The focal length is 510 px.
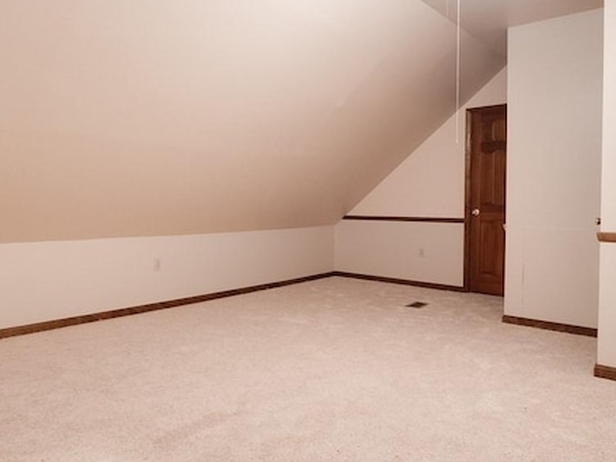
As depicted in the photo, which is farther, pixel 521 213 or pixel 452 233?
pixel 452 233

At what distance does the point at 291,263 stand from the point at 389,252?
1239mm

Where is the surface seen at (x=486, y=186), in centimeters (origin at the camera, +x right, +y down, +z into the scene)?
(190, -48, 568)

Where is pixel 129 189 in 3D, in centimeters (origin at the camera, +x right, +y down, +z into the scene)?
(-145, -33, 400)

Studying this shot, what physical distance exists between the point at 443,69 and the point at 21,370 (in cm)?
434

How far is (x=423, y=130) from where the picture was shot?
19.6ft

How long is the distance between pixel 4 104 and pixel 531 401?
3.26m

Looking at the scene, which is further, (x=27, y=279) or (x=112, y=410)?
(x=27, y=279)

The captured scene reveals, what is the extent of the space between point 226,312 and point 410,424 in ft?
8.43

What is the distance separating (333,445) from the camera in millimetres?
2190

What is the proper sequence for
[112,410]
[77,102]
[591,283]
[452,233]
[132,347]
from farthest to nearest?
1. [452,233]
2. [591,283]
3. [132,347]
4. [77,102]
5. [112,410]

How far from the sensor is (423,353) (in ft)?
11.6

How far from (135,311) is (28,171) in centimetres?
178

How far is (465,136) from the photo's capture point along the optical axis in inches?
229

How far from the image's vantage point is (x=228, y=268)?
558cm

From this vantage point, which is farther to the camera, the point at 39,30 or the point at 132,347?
the point at 132,347

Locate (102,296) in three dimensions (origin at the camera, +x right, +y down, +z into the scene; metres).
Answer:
(-1.81, 0.58, 4.38)

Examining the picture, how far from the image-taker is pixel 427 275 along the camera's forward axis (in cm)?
622

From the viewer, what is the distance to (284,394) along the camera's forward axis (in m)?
2.74

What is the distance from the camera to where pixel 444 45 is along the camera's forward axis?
464 centimetres

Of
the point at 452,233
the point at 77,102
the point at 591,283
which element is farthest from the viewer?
the point at 452,233

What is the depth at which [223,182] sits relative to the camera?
467 cm

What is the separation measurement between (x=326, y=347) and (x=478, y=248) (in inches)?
113
